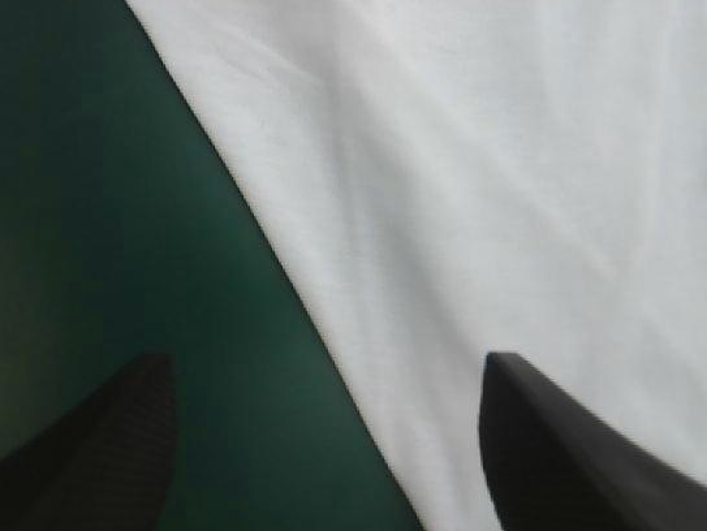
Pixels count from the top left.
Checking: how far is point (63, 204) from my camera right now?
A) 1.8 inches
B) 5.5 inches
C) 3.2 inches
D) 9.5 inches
D) 9.5 inches

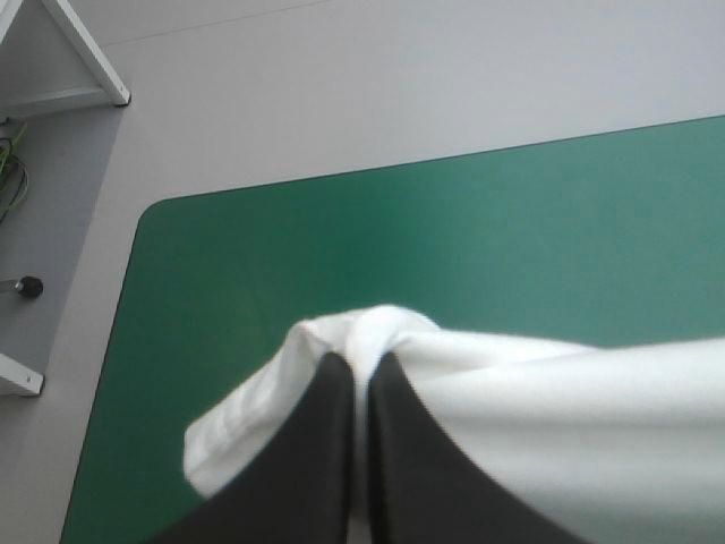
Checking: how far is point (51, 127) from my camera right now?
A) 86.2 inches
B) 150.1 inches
A) 86.2 inches

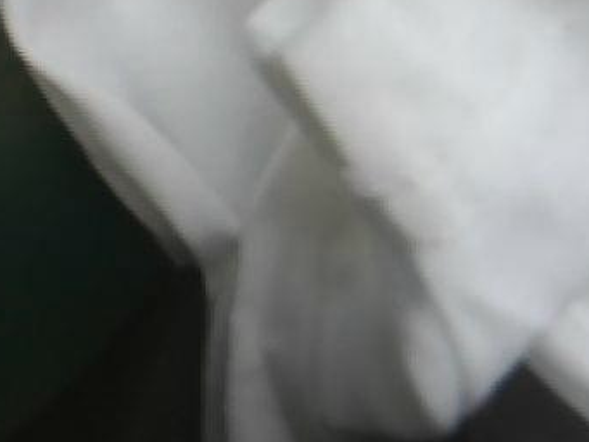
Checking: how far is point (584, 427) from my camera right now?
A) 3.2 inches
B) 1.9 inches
A) 3.2 inches

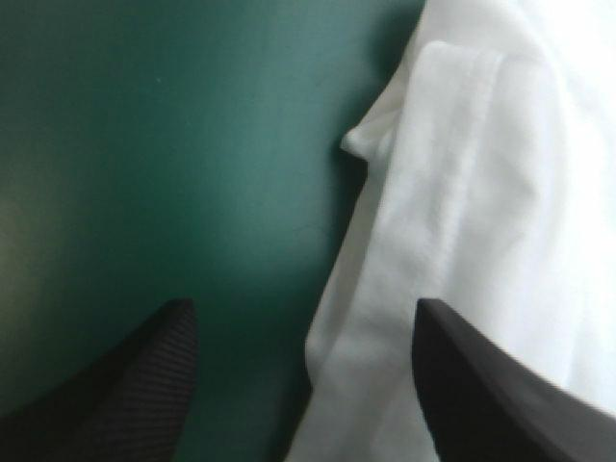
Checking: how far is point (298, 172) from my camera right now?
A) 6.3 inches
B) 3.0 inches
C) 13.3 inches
A) 6.3 inches

